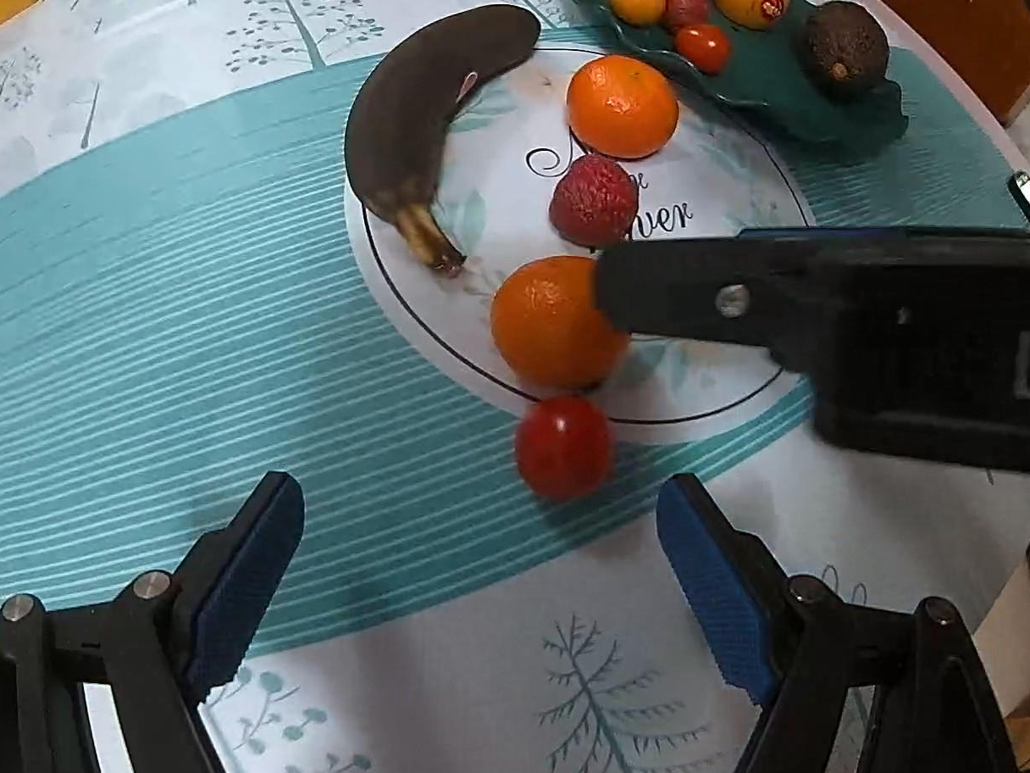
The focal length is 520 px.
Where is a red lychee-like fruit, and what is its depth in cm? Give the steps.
Pixel: (592, 198)
Edges: (554, 187), (635, 218)
Apparent span = √((635 − 554)² + (218 − 187)²) = 87 px
Physical span ≈ 2.8 cm
Depth = focal length × physical span ÷ apparent span = 520 × 2.8 ÷ 87 = 16.7 cm
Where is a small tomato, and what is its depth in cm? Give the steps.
Pixel: (562, 444)
Edges: (547, 398), (581, 498)
Apparent span = √((581 − 547)² + (498 − 398)²) = 106 px
Physical span ≈ 2.7 cm
Depth = focal length × physical span ÷ apparent span = 520 × 2.7 ÷ 106 = 13.2 cm
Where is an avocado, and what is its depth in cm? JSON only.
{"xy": [847, 45], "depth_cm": 20.8}
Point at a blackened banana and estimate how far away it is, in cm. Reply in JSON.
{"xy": [430, 108], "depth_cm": 17.6}
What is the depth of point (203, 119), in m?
0.20
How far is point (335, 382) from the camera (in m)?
0.15
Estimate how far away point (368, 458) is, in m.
0.14
